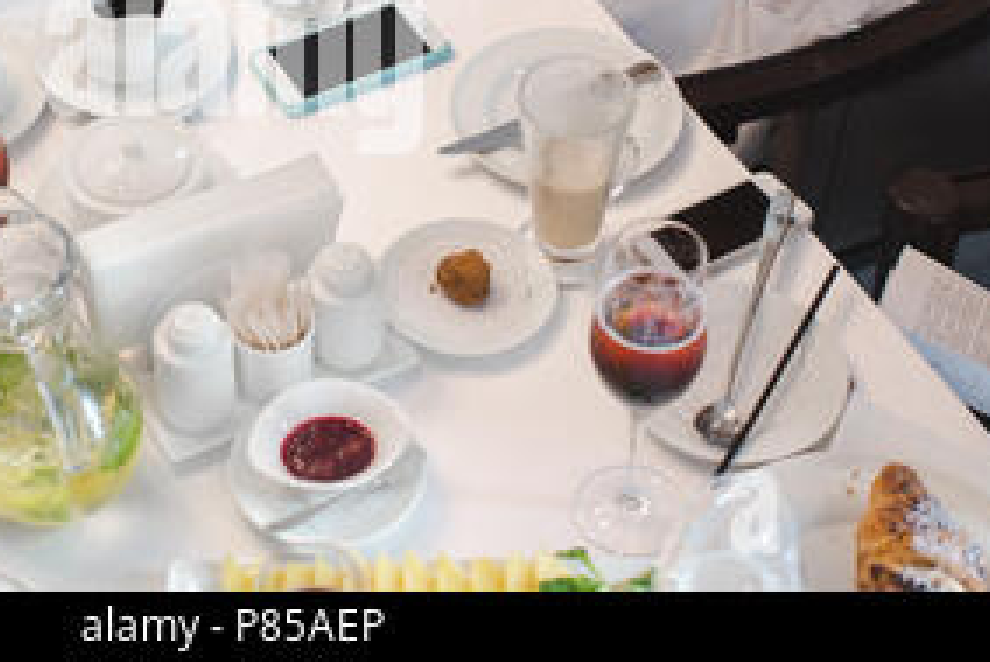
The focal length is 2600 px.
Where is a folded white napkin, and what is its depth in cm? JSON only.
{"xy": [201, 246], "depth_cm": 167.4}
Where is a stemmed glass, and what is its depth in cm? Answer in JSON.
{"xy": [645, 373], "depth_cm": 160.8}
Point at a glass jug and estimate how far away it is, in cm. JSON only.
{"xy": [29, 369], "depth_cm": 162.0}
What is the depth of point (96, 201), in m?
1.810
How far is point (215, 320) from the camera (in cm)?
165.9
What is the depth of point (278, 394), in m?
1.691
